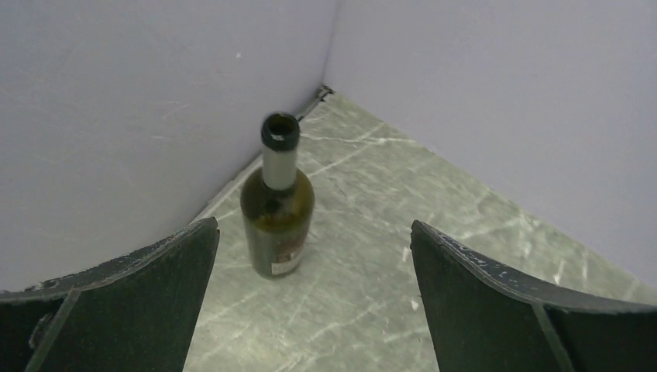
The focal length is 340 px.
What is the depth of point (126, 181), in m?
0.356
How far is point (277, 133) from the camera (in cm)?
23.9
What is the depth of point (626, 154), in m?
0.447
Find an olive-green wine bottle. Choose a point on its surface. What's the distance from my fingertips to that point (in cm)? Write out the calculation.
Where the fingertips would meet: pixel (313, 227), depth ≈ 14.9 cm
Olive-green wine bottle: pixel (276, 198), depth ≈ 29.9 cm
Forward = object depth - fingertip depth = 29.9 - 14.9 = 15.0 cm
Right of the fingertips ≈ -3.9 cm
Down from the fingertips ≈ -0.9 cm
Distance = √(forward² + right² + down²) = √(15.0² + (-3.9)² + (-0.9)²) = 15.5 cm
